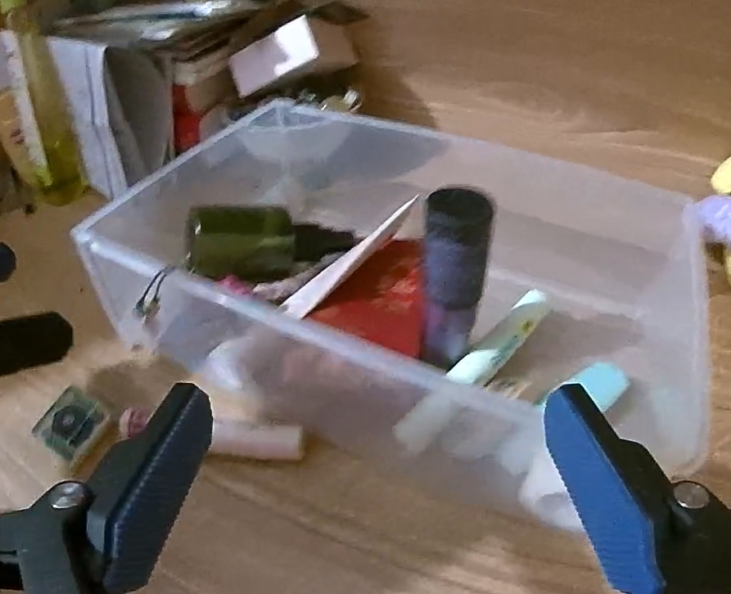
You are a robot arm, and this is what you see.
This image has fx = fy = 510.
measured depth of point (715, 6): 24 centimeters.
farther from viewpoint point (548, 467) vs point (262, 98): Point (262, 98).
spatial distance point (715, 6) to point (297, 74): 31 centimeters.
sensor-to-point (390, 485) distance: 20 centimeters.
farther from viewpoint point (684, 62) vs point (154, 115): Point (154, 115).
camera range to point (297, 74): 34 centimeters.
